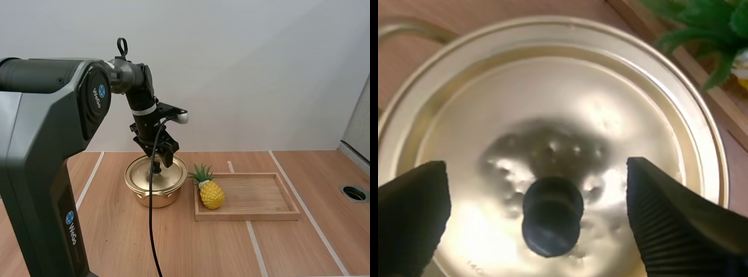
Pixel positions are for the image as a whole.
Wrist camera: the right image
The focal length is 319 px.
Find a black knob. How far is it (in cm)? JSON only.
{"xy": [551, 215], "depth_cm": 12.2}
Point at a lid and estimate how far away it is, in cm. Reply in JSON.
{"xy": [553, 100], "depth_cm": 14.8}
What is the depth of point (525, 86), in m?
0.147
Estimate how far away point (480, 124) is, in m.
0.147
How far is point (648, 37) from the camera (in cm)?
20.4
